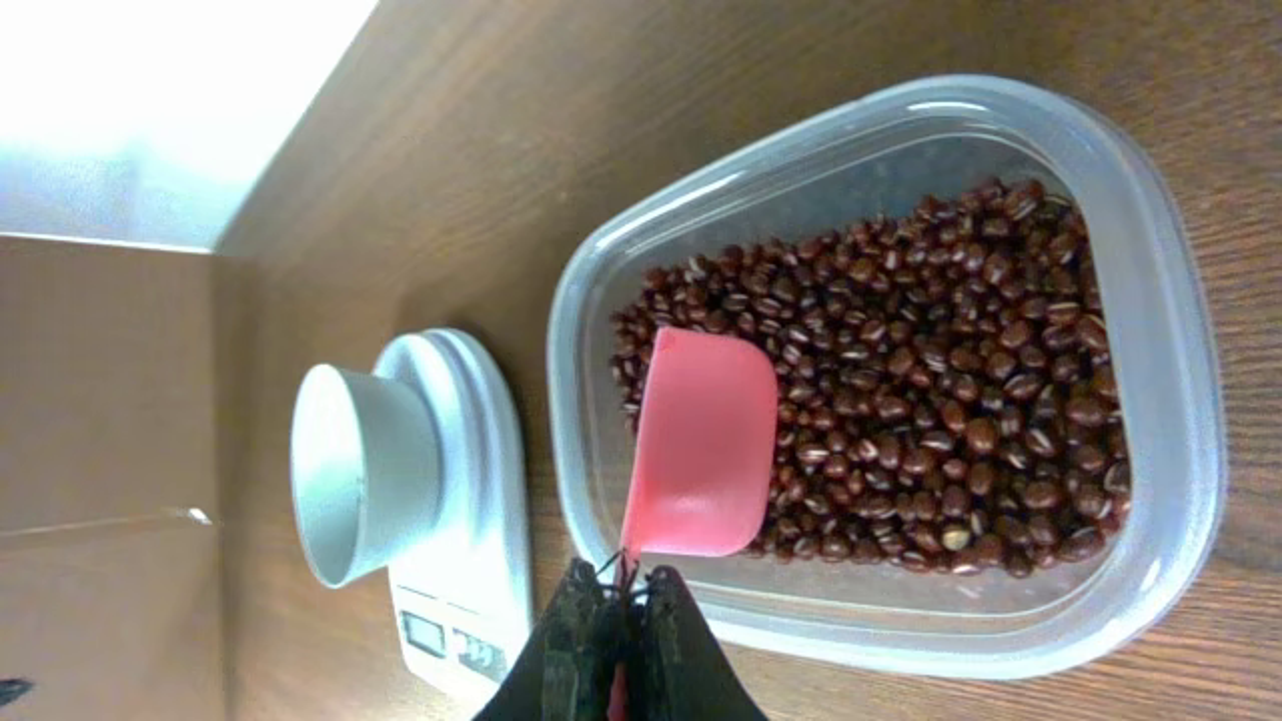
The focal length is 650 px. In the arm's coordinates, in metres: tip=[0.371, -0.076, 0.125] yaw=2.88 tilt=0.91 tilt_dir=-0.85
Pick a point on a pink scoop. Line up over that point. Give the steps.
Pink scoop: at (710, 403)
Going straight down, the gripper lands at: (910, 512)
Error right in the image ≈ 0.000 m
Error up in the image ≈ 0.028 m
Image right, in the arm's axes = (cos(yaw), sin(yaw)) = (cos(2.88), sin(2.88)) = (-0.966, 0.259)
Image up, in the arm's axes = (-sin(yaw), cos(yaw)) = (-0.259, -0.966)
Move = error right × image right + error up × image up = 0.000 × (-0.966, 0.259) + 0.028 × (-0.259, -0.966) = (-0.007, -0.027) m
Target = tip + move = (0.371, -0.076) + (-0.007, -0.027) = (0.364, -0.103) m
Distance to move = √((-0.007)² + (-0.027)²) = 0.028 m
Lined up to begin with (within 0.02 m)? 0.028 ≥ 0.02, so no
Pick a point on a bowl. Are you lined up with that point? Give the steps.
Bowl: at (936, 133)
Going straight down, the gripper lands at: (910, 512)
Error right in the image ≈ 0.018 m
Error up in the image ≈ 0.081 m
Image right, in the arm's axes = (cos(yaw), sin(yaw)) = (cos(2.88), sin(2.88)) = (-0.966, 0.259)
Image up, in the arm's axes = (-sin(yaw), cos(yaw)) = (-0.259, -0.966)
Move = error right × image right + error up × image up = 0.018 × (-0.966, 0.259) + 0.081 × (-0.259, -0.966) = (-0.038, -0.074) m
Target = tip + move = (0.371, -0.076) + (-0.038, -0.074) = (0.333, -0.150) m
Distance to move = √((-0.038)² + (-0.074)²) = 0.083 m
Lined up (within 0.02 m)? 0.083 ≥ 0.02, so no
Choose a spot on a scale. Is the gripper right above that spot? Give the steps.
Scale: at (461, 571)
Going straight down, the gripper lands at: (910, 512)
Error right in the image ≈ -0.264 m
Error up in the image ≈ -0.079 m
Image right, in the arm's axes = (cos(yaw), sin(yaw)) = (cos(2.88), sin(2.88)) = (-0.966, 0.259)
Image up, in the arm's axes = (-sin(yaw), cos(yaw)) = (-0.259, -0.966)
Move = error right × image right + error up × image up = -0.264 × (-0.966, 0.259) + (-0.079) × (-0.259, -0.966) = (0.275, 0.008) m
Target = tip + move = (0.371, -0.076) + (0.275, 0.008) = (0.646, -0.068) m
Distance to move = √(0.275² + 0.008²) = 0.275 m
Lined up (within 0.02 m)? 0.275 ≥ 0.02, so no
